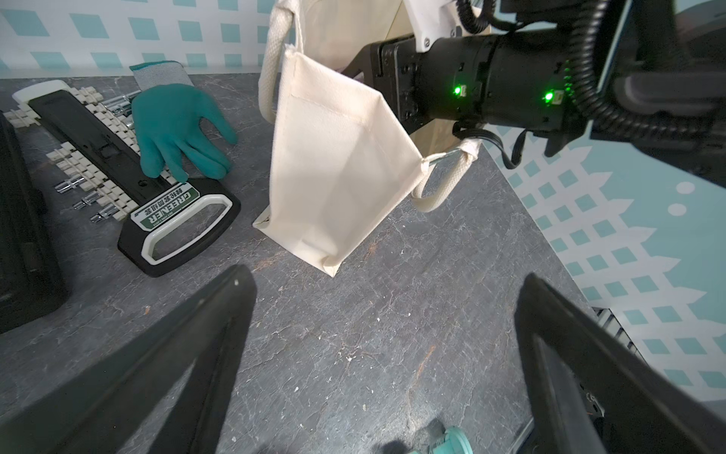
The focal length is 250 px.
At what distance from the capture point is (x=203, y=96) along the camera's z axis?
1.184ft

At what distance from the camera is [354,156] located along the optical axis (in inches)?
7.66

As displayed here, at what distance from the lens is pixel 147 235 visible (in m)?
0.285

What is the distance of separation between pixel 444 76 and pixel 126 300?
0.374 metres

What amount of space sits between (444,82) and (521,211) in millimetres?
554

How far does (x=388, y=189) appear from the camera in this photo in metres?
0.193

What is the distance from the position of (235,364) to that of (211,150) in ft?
1.076

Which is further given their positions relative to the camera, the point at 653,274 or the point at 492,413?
the point at 653,274

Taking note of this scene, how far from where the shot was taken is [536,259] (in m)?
0.564

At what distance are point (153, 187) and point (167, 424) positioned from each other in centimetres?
32.5

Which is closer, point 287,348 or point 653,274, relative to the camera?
point 287,348

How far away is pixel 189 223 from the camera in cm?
31.5

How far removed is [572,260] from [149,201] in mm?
797

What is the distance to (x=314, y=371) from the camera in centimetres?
31.8

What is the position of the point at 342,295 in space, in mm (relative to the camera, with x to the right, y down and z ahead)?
(-30, 102, 367)

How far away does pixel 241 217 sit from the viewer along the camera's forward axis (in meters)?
0.359

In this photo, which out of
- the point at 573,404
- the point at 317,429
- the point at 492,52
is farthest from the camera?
the point at 317,429

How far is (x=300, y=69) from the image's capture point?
0.156 meters

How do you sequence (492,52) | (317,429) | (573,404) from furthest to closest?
(317,429), (492,52), (573,404)

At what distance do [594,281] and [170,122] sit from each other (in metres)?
0.834

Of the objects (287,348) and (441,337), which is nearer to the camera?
(287,348)

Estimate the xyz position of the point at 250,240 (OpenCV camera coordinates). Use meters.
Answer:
(-0.156, 0.027, 0.352)

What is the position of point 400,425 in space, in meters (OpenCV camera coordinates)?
(0.048, 0.244, 0.322)
